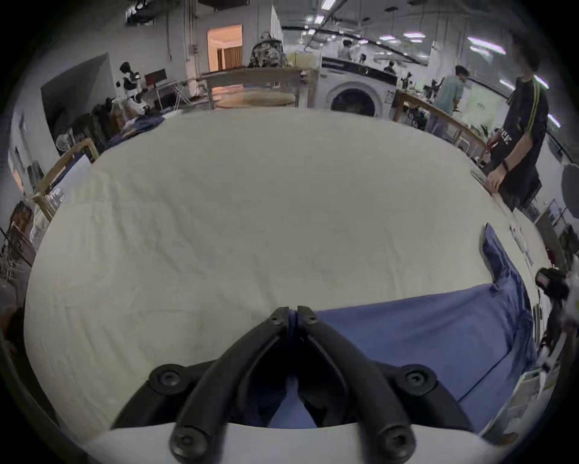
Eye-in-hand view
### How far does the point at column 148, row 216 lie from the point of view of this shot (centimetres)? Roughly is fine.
23 centimetres

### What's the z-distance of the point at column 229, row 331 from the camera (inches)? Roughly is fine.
6 inches

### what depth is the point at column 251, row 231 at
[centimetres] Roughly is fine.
23 centimetres

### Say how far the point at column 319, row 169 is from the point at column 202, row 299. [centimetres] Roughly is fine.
30 centimetres

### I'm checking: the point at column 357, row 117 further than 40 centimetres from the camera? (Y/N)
Y

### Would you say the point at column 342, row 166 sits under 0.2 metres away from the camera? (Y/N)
N

